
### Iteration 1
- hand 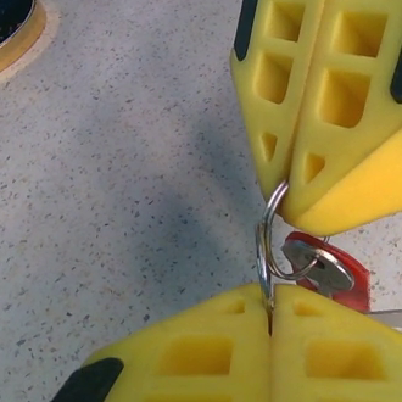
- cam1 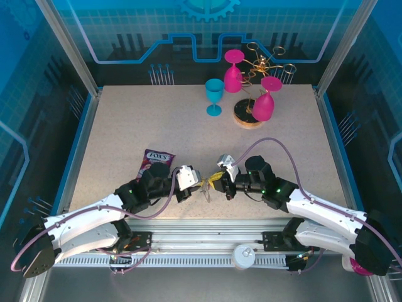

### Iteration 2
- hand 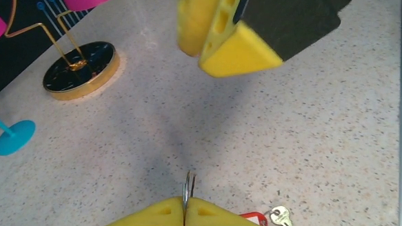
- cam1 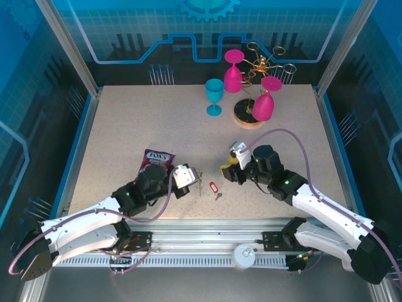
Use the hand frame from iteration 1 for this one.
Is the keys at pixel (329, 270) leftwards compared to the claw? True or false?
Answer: False.
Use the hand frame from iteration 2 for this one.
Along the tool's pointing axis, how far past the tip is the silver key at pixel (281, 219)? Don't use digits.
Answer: Eleven centimetres.
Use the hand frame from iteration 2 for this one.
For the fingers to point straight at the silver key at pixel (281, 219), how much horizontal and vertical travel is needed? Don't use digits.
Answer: Right by nine centimetres; down by thirteen centimetres.
